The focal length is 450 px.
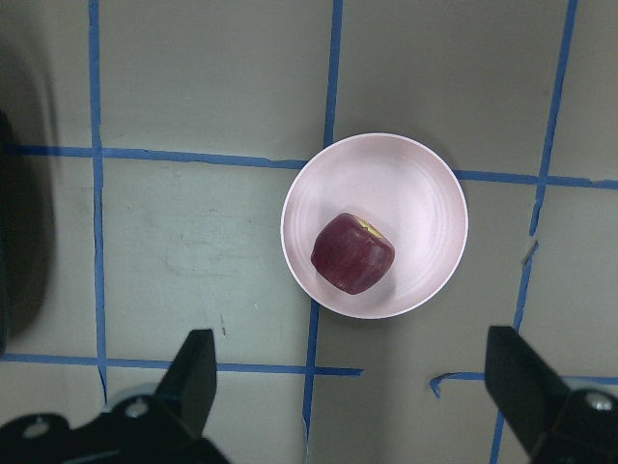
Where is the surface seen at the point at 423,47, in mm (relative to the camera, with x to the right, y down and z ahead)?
(109, -187, 462)

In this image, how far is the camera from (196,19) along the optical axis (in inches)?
17.60

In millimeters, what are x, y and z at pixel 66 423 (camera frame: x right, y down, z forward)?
(-54, 42, 97)

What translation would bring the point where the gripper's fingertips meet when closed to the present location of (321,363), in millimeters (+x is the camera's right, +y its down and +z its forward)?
(-7, 117, 368)

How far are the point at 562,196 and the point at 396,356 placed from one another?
25.9cm

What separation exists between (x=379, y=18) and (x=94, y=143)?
1.045 ft

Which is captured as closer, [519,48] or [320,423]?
[519,48]

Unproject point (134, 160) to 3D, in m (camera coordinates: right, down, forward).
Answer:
(-0.190, -0.072, 0.471)

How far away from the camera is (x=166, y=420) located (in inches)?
3.73

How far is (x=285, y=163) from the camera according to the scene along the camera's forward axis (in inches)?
18.88

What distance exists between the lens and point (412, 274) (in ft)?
1.65

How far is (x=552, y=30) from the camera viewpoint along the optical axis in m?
0.47

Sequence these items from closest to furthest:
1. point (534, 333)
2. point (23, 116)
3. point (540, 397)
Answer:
point (540, 397), point (23, 116), point (534, 333)

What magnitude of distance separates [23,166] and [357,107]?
352 millimetres

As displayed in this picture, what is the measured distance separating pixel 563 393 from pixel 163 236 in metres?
0.44

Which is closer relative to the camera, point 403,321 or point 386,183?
point 386,183

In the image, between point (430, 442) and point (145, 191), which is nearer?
point (145, 191)

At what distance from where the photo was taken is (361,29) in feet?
1.50

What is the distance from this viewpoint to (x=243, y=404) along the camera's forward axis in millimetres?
533

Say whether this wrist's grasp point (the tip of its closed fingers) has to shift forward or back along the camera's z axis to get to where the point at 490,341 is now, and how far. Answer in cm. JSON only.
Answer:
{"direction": "back", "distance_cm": 1.8}

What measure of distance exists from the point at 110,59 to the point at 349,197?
0.914ft

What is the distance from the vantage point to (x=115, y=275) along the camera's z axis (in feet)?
1.62

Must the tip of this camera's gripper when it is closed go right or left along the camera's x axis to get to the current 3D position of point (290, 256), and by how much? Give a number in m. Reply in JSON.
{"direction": "left", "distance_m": 0.039}

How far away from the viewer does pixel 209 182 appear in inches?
18.88

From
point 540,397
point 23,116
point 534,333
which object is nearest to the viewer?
point 540,397

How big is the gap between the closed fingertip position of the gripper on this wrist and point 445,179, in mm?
345

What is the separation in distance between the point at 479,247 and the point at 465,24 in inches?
9.31
